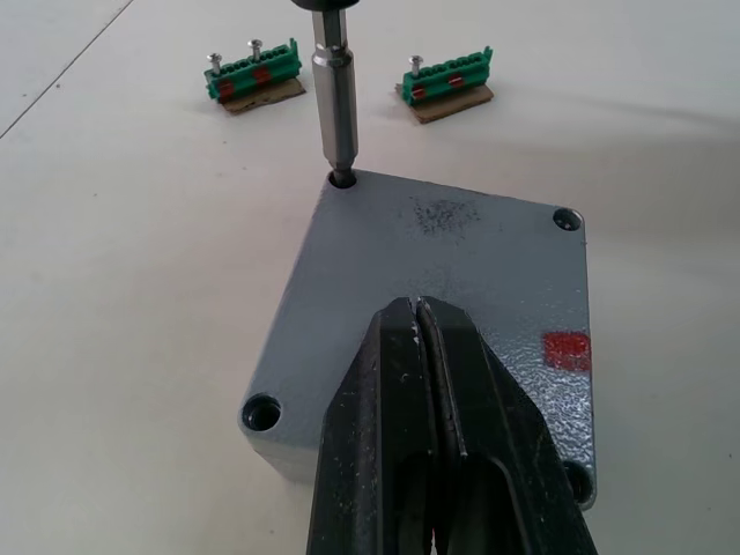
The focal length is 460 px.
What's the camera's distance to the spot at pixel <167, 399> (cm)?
14.6 cm
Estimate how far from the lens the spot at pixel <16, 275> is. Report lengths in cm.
17.0 cm
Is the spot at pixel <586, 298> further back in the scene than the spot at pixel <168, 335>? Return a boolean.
false
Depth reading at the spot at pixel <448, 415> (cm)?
6.3 cm
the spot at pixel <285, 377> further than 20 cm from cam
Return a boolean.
false
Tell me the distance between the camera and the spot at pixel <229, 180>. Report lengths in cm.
20.0 cm
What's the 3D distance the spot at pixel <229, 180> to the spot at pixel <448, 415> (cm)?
16.6 cm
